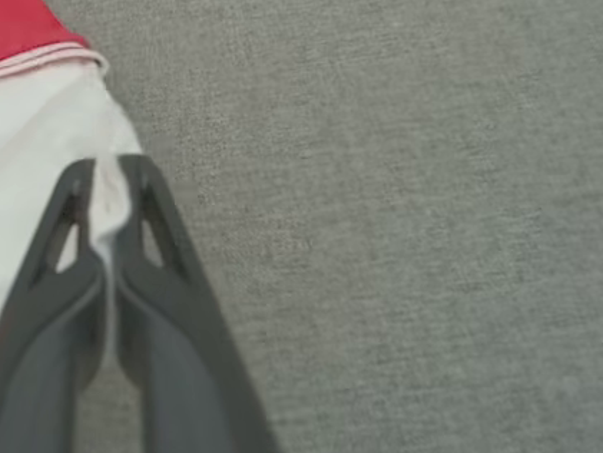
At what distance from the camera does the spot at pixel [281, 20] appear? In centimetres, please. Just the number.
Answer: 23.6
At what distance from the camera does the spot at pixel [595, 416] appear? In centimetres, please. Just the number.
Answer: 18.5
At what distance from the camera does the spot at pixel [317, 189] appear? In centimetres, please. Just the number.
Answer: 20.5
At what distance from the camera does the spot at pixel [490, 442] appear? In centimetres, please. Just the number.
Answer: 18.0
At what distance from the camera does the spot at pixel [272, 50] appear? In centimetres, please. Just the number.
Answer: 22.9
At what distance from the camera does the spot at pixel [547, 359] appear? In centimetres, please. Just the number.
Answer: 18.9
